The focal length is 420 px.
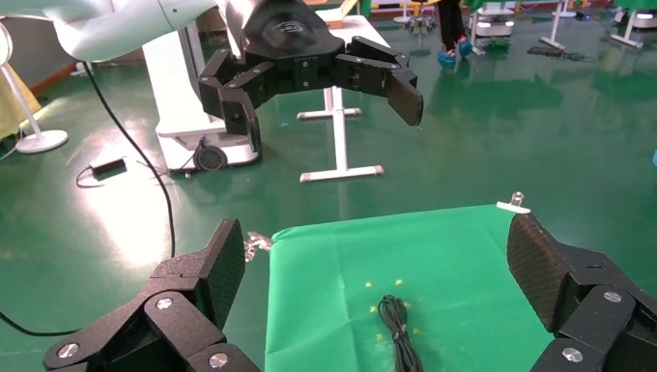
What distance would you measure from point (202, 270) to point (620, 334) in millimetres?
103

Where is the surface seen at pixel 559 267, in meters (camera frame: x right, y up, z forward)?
(0.063, -0.022, 0.111)

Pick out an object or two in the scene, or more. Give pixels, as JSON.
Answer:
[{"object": "cable", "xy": [401, 343]}]

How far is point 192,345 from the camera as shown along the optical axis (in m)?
0.087

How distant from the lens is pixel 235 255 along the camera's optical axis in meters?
0.138

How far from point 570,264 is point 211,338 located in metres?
0.094

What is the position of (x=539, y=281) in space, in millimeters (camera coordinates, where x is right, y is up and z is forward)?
(64, -29, 122)

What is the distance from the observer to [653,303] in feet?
0.307

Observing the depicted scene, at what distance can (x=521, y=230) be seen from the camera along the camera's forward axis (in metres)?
0.137

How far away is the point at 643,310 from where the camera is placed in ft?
0.307

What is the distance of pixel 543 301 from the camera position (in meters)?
0.120

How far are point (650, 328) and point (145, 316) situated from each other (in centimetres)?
11.9

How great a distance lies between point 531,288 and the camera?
0.423 feet

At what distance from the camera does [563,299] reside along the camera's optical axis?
0.110 metres
